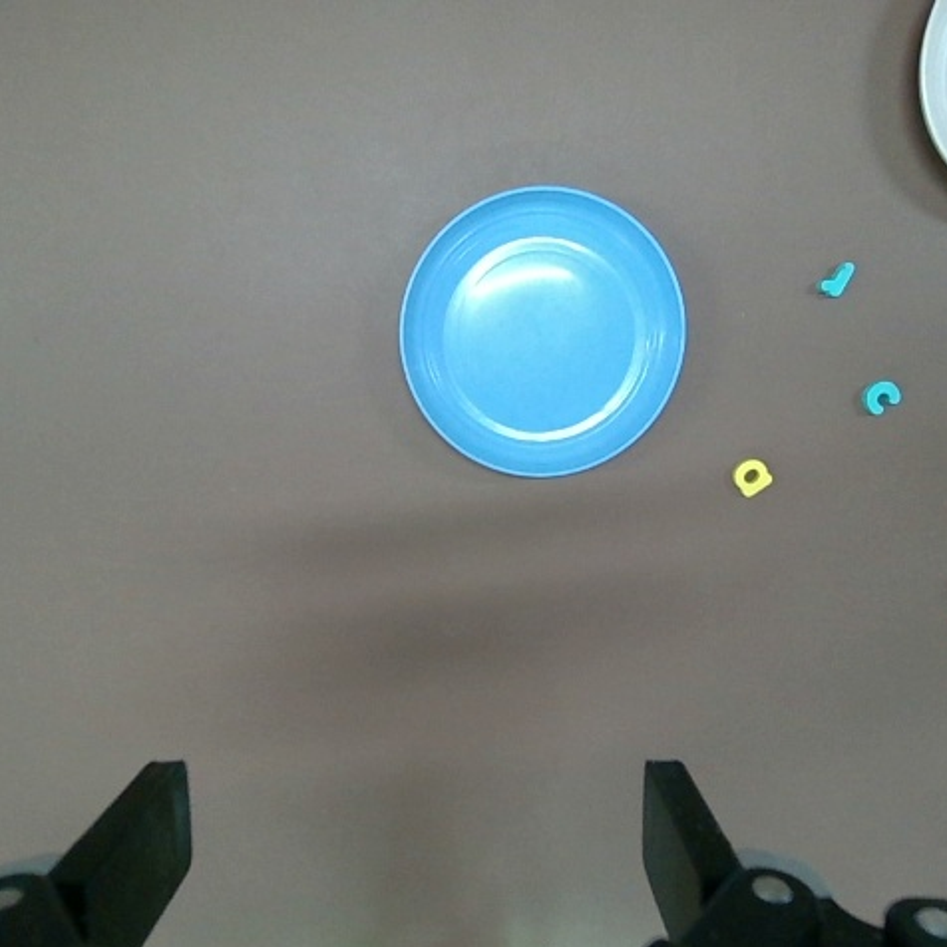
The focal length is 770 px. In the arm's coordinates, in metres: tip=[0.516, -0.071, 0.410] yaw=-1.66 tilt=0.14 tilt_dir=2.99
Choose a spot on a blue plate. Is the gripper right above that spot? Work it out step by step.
Blue plate: at (544, 323)
Going straight down, the gripper lands at: (457, 451)
Offset right in the picture ≈ 0.064 m
Offset up in the picture ≈ 0.087 m
Picture right, in the arm's axes = (cos(yaw), sin(yaw)) = (cos(-1.66), sin(-1.66)) = (-0.089, -0.996)
Picture up, in the arm's axes = (-sin(yaw), cos(yaw)) = (0.996, -0.089)
Move = offset right × picture right + offset up × picture up = 0.064 × (-0.089, -0.996) + 0.087 × (0.996, -0.089) = (0.081, -0.071) m
Goal = tip + move = (0.516, -0.071) + (0.081, -0.071) = (0.597, -0.142) m
Distance to move = √(0.081² + (-0.071)²) = 0.108 m
Lined up (within 0.02 m)? 0.108 ≥ 0.02, so no
